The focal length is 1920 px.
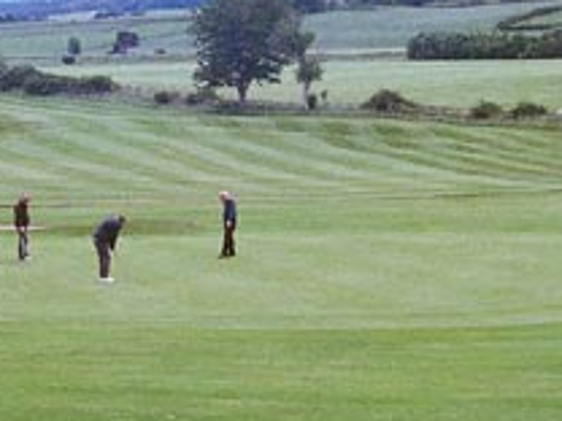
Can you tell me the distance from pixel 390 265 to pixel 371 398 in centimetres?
1615

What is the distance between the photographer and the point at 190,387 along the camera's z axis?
24769 millimetres

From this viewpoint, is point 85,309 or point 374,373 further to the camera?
point 85,309

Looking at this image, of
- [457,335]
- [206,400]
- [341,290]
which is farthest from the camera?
[341,290]

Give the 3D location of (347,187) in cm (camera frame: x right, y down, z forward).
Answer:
(257, -90, 7582)

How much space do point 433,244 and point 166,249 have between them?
6.22 meters

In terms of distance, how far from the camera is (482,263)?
1613 inches

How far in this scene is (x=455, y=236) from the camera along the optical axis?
4826 centimetres

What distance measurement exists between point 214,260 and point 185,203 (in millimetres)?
24076

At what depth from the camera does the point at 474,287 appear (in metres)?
37.0

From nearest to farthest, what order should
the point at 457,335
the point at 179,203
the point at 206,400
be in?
the point at 206,400, the point at 457,335, the point at 179,203

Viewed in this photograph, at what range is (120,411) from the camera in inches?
900

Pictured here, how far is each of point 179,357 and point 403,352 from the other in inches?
135

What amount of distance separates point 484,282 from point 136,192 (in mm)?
34514

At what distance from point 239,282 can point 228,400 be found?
13.9 m

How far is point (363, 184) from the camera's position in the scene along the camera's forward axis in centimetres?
7753

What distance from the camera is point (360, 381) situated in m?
25.6

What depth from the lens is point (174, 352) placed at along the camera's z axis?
2809 cm

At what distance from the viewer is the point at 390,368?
2692cm

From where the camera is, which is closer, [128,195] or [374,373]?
[374,373]

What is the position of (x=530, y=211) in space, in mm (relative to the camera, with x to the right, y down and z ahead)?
(8029, 45, 63084)

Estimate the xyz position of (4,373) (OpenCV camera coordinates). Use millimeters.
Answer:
(-3749, 2221, 25798)
